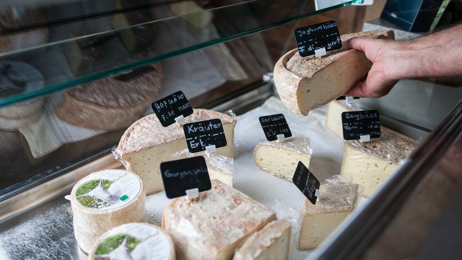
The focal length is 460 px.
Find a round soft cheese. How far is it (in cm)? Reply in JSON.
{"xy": [107, 201], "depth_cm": 68.6}
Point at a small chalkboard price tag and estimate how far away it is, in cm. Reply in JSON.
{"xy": [185, 176], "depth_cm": 66.4}
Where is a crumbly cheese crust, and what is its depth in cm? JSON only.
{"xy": [161, 133], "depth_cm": 86.9}
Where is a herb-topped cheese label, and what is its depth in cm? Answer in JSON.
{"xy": [108, 189], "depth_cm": 70.4}
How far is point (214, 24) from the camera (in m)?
0.641
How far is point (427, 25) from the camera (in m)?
0.954
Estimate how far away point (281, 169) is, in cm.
91.4
